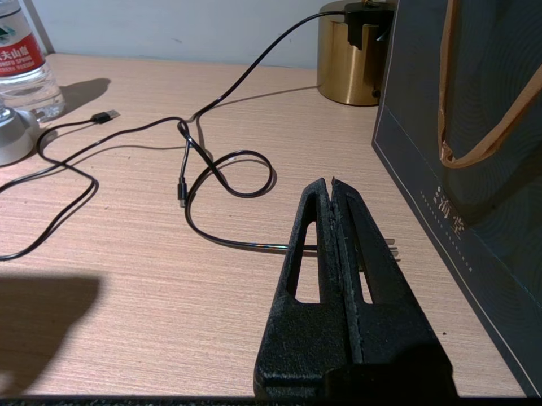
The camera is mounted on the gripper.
Q: Is it the case that the surface at (206, 69) is closer to the camera than the surface at (464, 271)? (Y/N)
A: N
Q: Is it the case that the surface at (144, 60) is closer to the camera than the surface at (509, 154)? (Y/N)
A: N
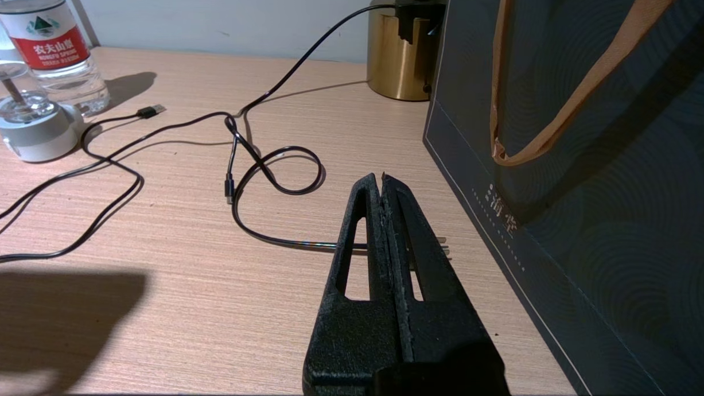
Q: Is it the case that the surface at (486, 17) is closer to the camera than the surface at (176, 385)? (Y/N)
A: N
Q: Is it the case that the surface at (175, 190) is closer to the camera than the surface at (205, 75)? (Y/N)
A: Y
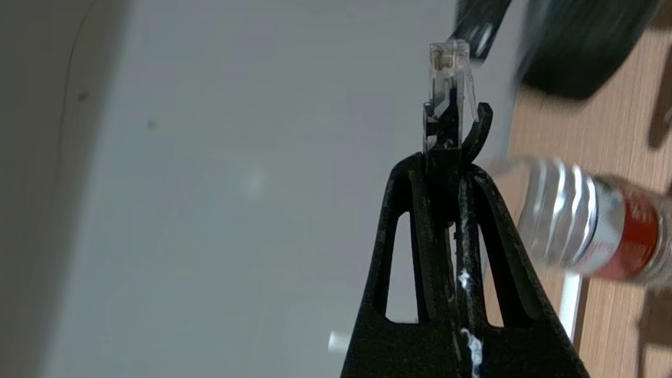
Q: Is it the case that the surface at (631, 76) is closer to the camera than the surface at (564, 199)? (Y/N)
A: N
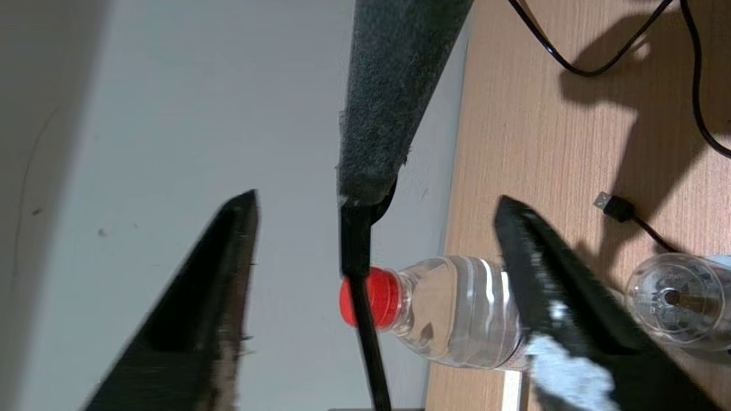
Q: Is it the case that the surface at (685, 297) is closer to the camera than the surface at (96, 269)? (Y/N)
A: Y
